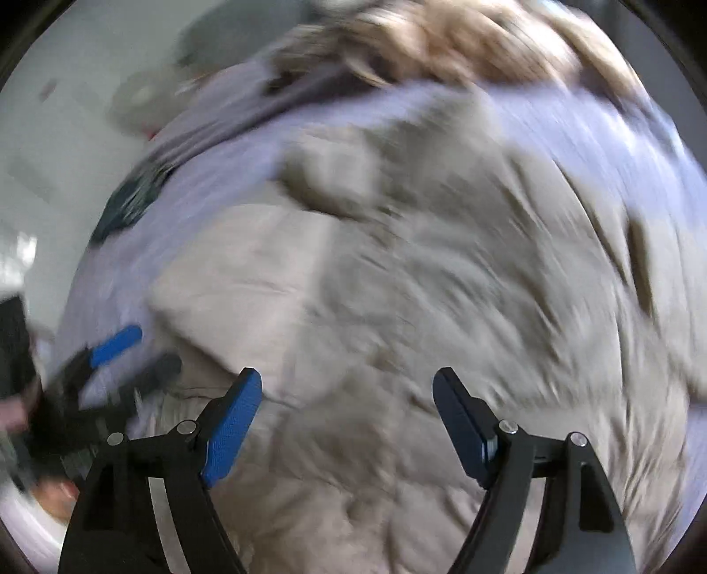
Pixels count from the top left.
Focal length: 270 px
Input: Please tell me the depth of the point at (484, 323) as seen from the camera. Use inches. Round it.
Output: Around 6 inches.
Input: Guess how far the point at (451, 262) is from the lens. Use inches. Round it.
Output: Around 7 inches.
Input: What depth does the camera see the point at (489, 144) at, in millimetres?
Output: Around 187 millimetres.
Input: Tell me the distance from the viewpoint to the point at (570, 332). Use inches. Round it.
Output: Around 5 inches.
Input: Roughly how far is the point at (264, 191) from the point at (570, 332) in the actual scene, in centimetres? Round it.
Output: Around 31 centimetres.
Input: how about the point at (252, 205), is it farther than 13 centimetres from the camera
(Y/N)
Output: Y.
